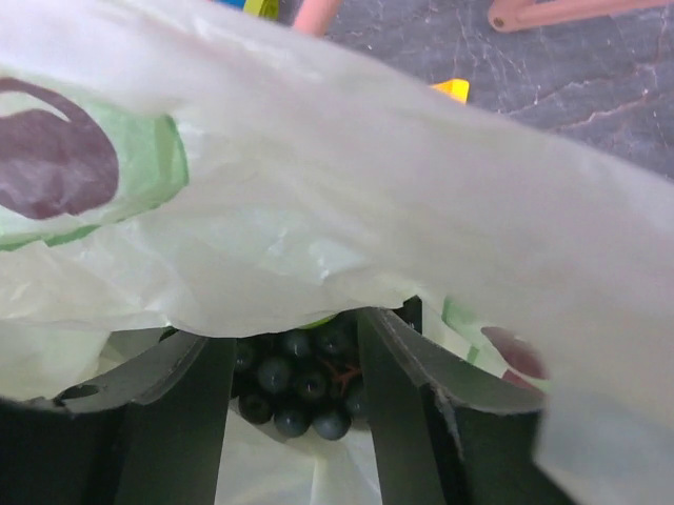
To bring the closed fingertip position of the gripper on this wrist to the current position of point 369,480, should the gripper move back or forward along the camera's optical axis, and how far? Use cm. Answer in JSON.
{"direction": "forward", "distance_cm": 6.5}

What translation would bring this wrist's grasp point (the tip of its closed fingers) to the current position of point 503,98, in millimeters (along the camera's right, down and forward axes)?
(111, -109, 127)

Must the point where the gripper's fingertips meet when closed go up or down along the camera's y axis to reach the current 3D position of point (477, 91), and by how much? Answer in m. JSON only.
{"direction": "up", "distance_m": 0.113}

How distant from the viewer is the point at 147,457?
6.4cm

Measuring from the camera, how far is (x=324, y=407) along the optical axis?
0.211 metres

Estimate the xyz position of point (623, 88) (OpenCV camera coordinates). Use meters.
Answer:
(0.167, -0.096, 0.278)

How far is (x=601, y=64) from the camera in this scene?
0.281 m

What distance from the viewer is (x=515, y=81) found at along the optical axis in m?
0.278

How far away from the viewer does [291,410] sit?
0.211 metres

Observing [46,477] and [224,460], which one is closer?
[46,477]

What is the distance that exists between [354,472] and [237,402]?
0.064 meters

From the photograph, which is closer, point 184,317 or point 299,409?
point 184,317

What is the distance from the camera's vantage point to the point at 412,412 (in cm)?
8.1

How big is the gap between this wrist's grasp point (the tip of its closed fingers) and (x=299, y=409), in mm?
84

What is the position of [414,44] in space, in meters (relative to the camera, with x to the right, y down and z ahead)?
(0.046, -0.126, 0.280)

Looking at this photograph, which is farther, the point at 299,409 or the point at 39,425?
the point at 299,409

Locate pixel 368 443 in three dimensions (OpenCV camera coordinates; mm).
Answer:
(15, 93, 222)

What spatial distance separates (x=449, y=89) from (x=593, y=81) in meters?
0.094

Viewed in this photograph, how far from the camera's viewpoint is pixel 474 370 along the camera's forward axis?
0.289 feet

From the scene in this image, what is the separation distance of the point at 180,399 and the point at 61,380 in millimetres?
117

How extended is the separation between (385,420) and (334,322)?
0.109 m

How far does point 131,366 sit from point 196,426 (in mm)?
18

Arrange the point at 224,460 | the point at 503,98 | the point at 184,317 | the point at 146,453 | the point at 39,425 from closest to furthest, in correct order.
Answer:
the point at 39,425 < the point at 146,453 < the point at 184,317 < the point at 224,460 < the point at 503,98

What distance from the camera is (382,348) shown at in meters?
0.109

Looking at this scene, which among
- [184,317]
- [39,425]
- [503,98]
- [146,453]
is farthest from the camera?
[503,98]

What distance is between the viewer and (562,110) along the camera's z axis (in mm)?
275

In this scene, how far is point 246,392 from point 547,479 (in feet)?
0.607
